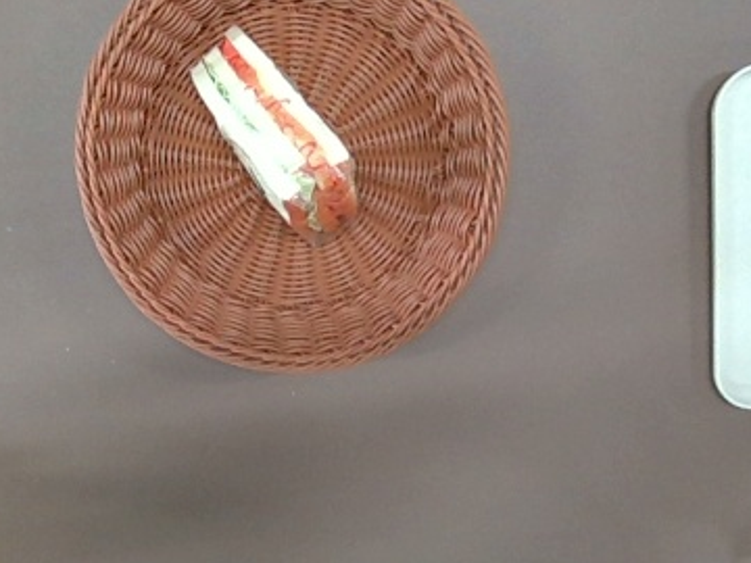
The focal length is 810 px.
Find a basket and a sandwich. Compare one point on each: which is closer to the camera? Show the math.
Basket: at (384, 267), depth ≈ 60.4 cm
Sandwich: at (274, 132), depth ≈ 49.7 cm
Depths: 49.7 < 60.4
Closer to the camera: sandwich
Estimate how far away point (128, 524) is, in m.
0.67
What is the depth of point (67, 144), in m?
0.59
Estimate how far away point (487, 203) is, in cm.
55.8
